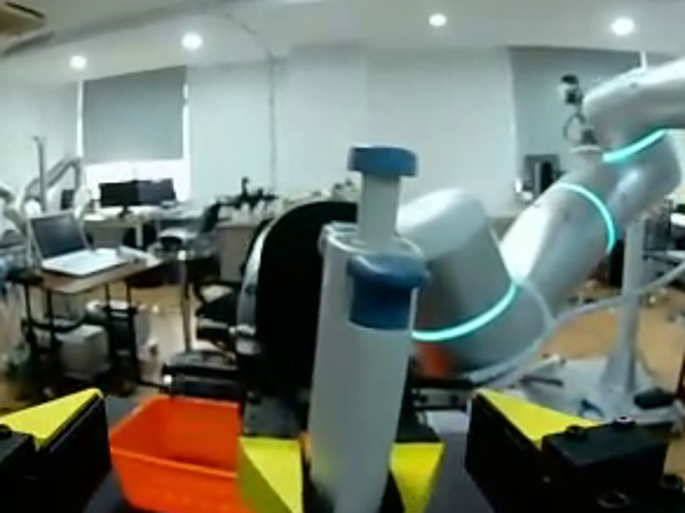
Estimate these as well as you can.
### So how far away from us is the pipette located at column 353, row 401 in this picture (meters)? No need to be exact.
It's 0.12m away.

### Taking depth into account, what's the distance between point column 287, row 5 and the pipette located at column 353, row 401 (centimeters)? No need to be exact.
~407cm

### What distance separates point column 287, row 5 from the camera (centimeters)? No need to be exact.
Roughly 361cm from the viewpoint.

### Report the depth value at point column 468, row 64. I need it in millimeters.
Around 4978mm.

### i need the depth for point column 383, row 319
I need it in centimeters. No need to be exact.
Maybe 12cm.

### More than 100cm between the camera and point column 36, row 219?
yes

